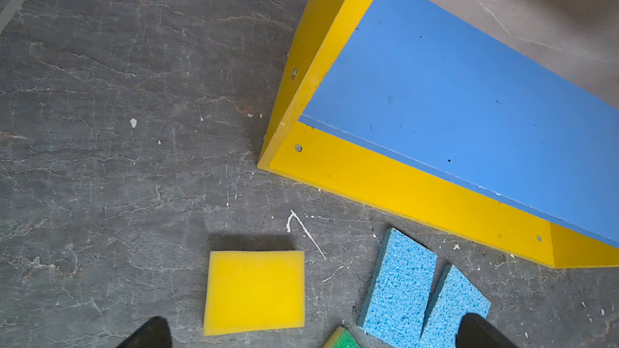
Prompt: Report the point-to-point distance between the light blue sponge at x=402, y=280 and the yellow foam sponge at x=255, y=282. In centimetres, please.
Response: 18.8 cm

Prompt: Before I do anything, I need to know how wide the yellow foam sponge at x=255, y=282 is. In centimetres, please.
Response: 9.6 cm

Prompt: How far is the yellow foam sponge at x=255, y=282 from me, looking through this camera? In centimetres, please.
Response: 29.7 cm

